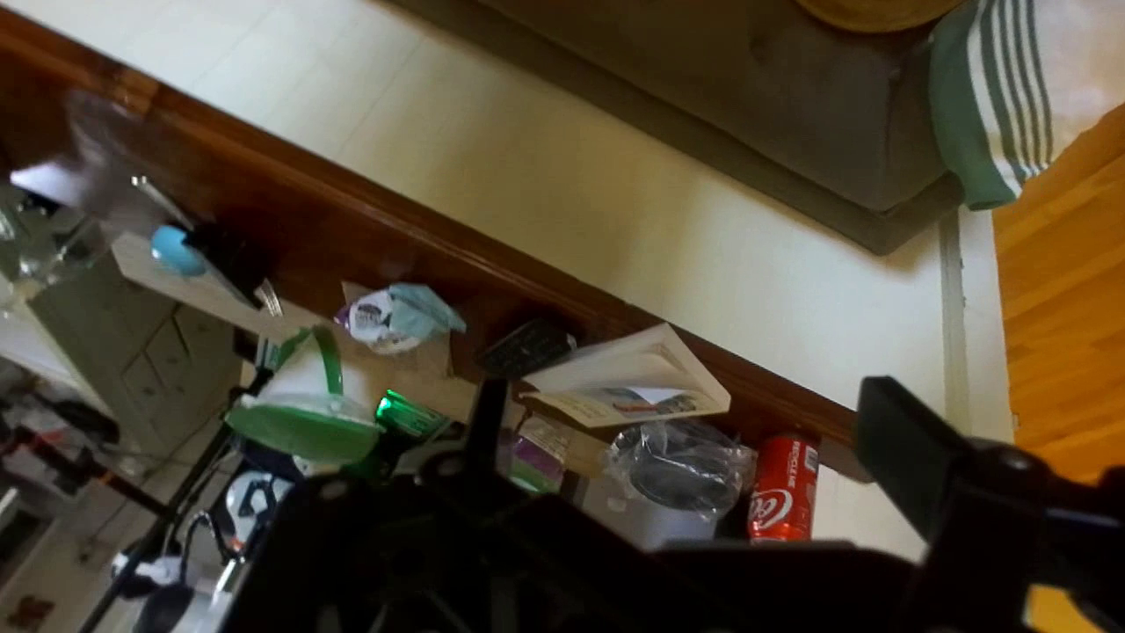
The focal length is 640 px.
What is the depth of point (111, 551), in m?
2.686
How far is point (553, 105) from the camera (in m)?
0.878
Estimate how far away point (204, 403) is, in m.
2.951
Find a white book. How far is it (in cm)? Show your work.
Location: (635, 379)
Opposite edges: (533, 386), (704, 367)
Apparent size = √((704 − 533)² + (386 − 367)²) = 172 px
Actual size ≈ 19.1 cm
Distance = focal length × actual size ÷ apparent size = 640 × 19.1 ÷ 172 = 71.1 cm
